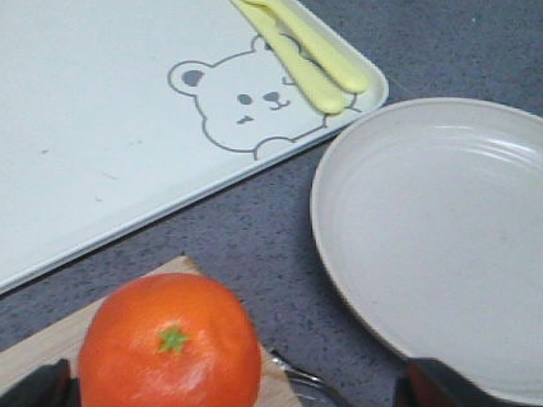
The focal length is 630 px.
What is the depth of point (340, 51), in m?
0.427
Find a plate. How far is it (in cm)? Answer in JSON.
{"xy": [479, 232], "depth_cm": 35.6}
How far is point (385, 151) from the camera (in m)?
0.377
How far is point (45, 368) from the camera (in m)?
0.109
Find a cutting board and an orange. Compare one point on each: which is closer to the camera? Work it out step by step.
Cutting board: at (65, 110), depth ~ 37.8 cm
Orange: at (170, 362), depth ~ 22.1 cm
Depths: 22.1 < 37.8
Closer to the camera: orange
